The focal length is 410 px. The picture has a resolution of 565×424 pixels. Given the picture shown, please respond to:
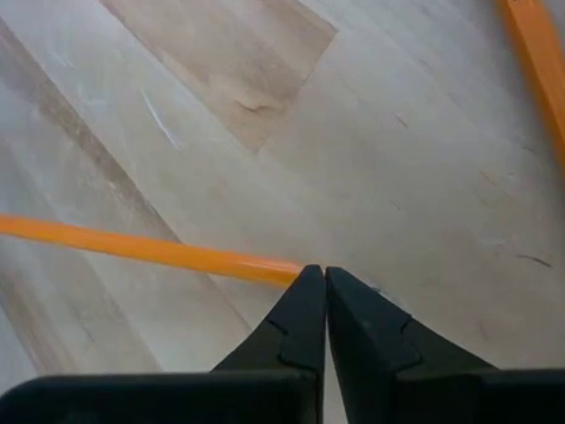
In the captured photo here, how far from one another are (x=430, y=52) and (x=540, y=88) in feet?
0.085

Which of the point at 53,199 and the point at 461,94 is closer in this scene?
the point at 461,94

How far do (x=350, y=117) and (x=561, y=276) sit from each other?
0.062m

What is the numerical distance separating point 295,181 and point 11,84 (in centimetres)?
16.9

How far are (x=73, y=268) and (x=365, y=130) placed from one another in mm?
146

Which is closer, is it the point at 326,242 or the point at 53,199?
the point at 326,242

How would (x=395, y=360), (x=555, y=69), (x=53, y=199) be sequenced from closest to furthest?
(x=395, y=360), (x=555, y=69), (x=53, y=199)

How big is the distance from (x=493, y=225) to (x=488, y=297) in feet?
0.055

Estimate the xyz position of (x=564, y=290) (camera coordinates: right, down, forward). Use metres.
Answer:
(0.060, 0.017, 0.085)

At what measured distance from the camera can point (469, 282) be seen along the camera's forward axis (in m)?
0.095

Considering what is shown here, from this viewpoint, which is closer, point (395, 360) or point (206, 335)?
point (395, 360)

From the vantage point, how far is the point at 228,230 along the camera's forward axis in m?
0.134

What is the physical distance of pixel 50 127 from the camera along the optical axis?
0.186 m

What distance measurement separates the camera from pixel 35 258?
201 millimetres

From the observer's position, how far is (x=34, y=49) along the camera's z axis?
19.0cm

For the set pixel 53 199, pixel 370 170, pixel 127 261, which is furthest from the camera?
pixel 53 199

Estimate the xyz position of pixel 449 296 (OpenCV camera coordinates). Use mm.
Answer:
(41, 21, 98)

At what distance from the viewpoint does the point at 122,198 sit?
162 mm

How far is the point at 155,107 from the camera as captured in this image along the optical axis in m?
0.149

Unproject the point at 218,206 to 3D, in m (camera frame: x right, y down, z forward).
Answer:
(-0.021, -0.002, 0.136)

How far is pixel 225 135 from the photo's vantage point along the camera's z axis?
0.132 meters

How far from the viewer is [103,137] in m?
0.166

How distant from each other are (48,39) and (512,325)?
208 millimetres
